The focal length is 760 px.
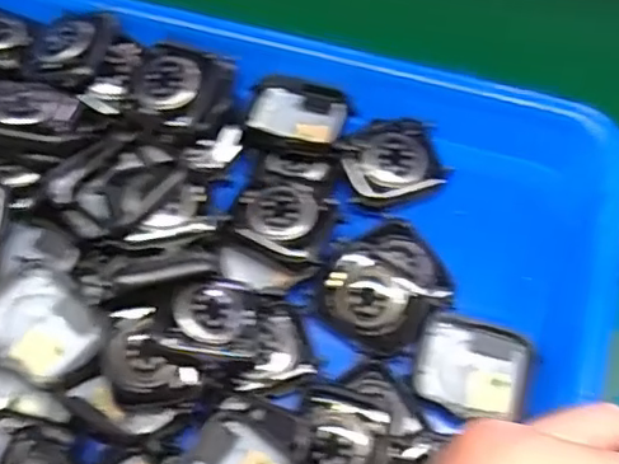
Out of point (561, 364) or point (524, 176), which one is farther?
point (524, 176)

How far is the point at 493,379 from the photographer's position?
30.0cm

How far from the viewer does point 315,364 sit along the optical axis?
0.30 meters

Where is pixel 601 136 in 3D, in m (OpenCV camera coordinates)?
(0.121, -0.039, 0.319)

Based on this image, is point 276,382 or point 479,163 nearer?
point 276,382

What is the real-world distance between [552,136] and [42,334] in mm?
223

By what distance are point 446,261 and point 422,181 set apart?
0.04 m

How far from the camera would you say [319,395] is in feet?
0.93

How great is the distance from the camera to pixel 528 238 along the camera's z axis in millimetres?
322

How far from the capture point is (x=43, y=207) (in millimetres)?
303

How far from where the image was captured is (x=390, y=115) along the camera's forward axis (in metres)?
0.34

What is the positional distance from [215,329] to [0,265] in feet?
0.30

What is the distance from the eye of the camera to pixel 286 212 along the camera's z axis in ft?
1.00

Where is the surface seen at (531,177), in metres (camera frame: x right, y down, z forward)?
(0.094, -0.023, 0.325)

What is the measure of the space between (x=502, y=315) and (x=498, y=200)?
50mm

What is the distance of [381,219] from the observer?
324mm

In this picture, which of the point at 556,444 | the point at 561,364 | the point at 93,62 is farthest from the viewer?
the point at 93,62

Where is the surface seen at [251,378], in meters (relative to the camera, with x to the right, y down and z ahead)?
(-0.023, 0.057, 0.293)

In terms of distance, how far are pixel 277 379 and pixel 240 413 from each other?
0.02 metres

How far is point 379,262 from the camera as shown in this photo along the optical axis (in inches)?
11.79

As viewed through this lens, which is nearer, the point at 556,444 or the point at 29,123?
the point at 556,444

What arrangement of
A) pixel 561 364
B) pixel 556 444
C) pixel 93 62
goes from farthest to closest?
pixel 93 62 > pixel 561 364 > pixel 556 444

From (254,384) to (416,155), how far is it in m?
0.12
